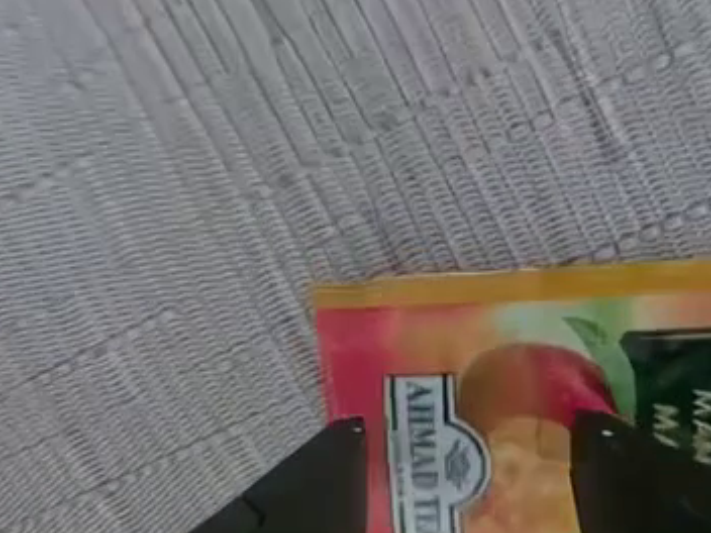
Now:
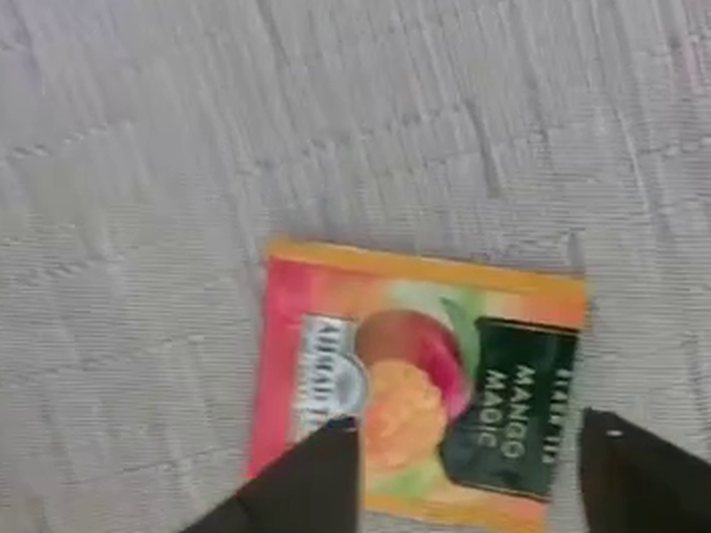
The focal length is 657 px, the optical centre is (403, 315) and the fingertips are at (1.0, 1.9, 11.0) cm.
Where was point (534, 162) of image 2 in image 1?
[662, 99]
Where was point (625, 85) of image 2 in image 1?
out of view
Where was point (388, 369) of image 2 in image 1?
[513, 430]
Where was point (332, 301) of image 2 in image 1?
[414, 352]
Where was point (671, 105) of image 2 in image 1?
out of view
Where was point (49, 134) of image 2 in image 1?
out of view
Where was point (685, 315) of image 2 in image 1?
out of view
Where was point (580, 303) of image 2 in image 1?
out of view
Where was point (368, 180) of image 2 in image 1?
[430, 173]
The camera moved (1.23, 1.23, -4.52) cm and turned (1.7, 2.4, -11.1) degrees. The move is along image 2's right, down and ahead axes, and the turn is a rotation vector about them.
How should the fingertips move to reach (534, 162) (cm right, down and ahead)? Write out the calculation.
In image 1: (662, 99)
Lens distortion: small
With the camera's turn undone = (662, 99) rotated by (-1.7, -2.4, 11.1) degrees = (663, 173)
Parallax in x = 663 − 534 = 129 px
Pixels from centre = 663 − 403 = 260 px
Depth = (focal length × move right − pixels from centre × move ahead) ÷ parallax = (657 × 1.23 − 260 × (-4.52)) ÷ 129 = (808.11 − (-1175.2)) ÷ 129 = 1983.31 ÷ 129 = 15.4 cm
Right of the camera = (x − centre x) × depth ÷ focal length = (534 − 403) × 15.4 ÷ 657 = 3.1 cm
Down from the camera = (y − centre y) × depth ÷ focal length = (162 − 315) × 15.4 ÷ 657 = -3.6 cm
From the fingertips = (right, down, depth) − fingertips = (3.1, -3.6, 15.4) − (1.0, 1.9, 11.0) = (2.1, -5.5, 4.4) cm
Would the fingertips close on that exact spot? no
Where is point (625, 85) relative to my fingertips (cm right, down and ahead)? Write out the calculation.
In image 1: out of view, so can't triangulate
Estimated depth ≈ 14.8 cm
Right of the camera = (x − centre x) × depth ÷ focal length = (625 − 403) × 14.8 ÷ 657 = 5.0 cm
Down from the camera = (y − centre y) × depth ÷ focal length = (85 − 315) × 14.8 ÷ 657 = -5.2 cm
From the fingertips = (right, down, depth) − fingertips = (5.0, -5.2, 14.8) − (1.0, 1.9, 11.0) = (4.0, -7.1, 3.8) cm
Would the fingertips close on that exact spot? no
